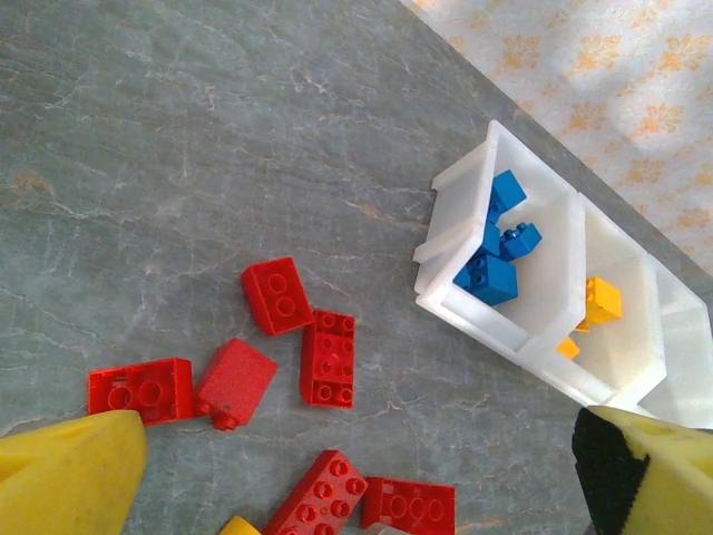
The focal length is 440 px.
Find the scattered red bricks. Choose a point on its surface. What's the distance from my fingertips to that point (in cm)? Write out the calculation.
Where the fingertips would meet: pixel (356, 430), depth: about 9.4 cm
Scattered red bricks: pixel (325, 357), depth: about 29.2 cm
Ahead = object depth - fingertip depth = 29.2 - 9.4 = 19.8 cm
Right of the fingertips: about -1.8 cm
Down from the fingertips: about 2.4 cm
Distance = sqrt(ahead^2 + right^2 + down^2) = sqrt(19.8^2 + (-1.8)^2 + 2.4^2) = 20.0 cm
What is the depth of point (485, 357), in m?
0.399
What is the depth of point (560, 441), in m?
0.416
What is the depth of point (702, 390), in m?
0.464
